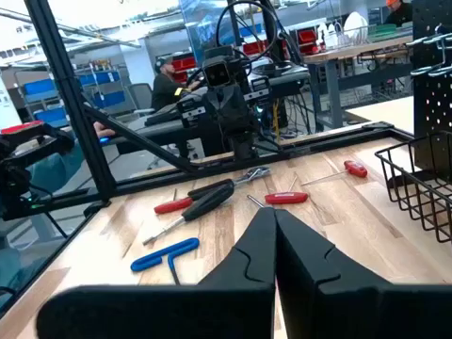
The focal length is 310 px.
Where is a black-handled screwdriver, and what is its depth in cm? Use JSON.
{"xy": [215, 198], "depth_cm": 54.9}
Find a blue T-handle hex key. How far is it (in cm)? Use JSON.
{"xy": [179, 249], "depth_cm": 44.4}
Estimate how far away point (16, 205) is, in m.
0.763
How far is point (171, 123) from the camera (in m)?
1.274
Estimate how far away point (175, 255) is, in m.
0.434
